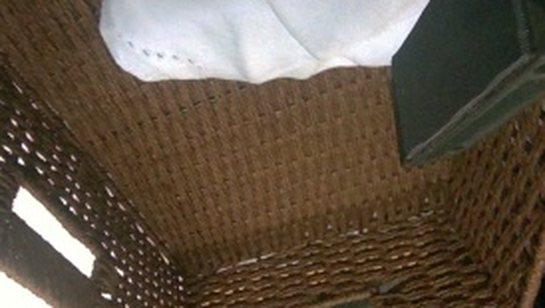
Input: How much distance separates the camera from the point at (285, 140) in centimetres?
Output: 31.6
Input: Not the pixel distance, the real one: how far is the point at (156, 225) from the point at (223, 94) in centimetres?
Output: 14.4
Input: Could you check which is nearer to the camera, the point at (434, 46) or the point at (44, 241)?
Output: point at (434, 46)
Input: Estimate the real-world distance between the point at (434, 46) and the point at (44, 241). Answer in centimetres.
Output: 21.6
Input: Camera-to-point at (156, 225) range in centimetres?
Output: 35.9
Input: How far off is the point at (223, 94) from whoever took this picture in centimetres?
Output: 28.0
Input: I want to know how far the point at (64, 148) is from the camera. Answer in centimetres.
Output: 27.1
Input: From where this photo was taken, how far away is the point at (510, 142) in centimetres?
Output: 24.1
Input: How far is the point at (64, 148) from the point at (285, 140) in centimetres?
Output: 15.3
